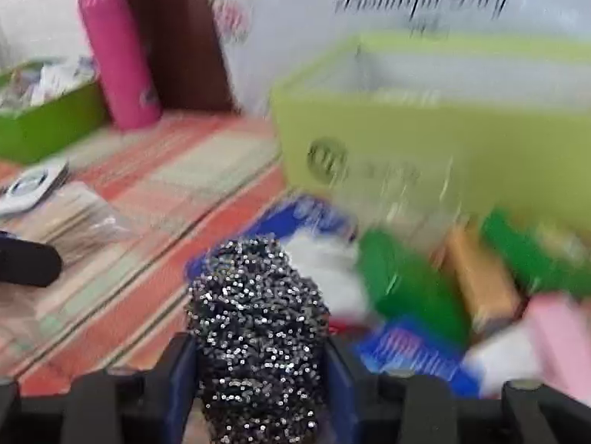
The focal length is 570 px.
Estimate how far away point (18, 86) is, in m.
0.861
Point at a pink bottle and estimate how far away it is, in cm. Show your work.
Pixel: (107, 20)
Edge pixels: (96, 62), (142, 48)
Apparent size = sqrt((142 - 96)**2 + (62 - 48)**2) = 48 px
Real size ~ 6.0 cm
Distance from the camera = focal length * real size / apparent size = 570 * 6.0 / 48 = 71.2 cm
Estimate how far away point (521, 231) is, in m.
0.297
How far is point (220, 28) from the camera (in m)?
0.636
